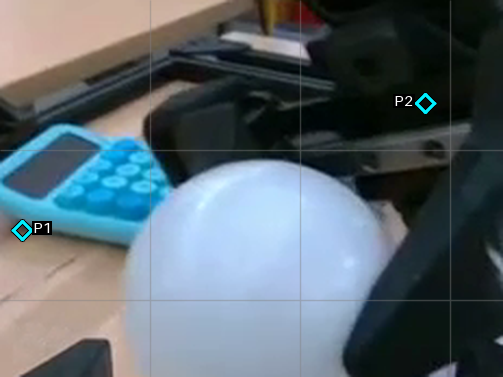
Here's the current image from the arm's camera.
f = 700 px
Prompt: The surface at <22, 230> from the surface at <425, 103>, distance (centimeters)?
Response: 30.8

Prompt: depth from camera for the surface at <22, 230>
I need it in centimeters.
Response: 43.3

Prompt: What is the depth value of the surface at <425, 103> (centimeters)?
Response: 19.6

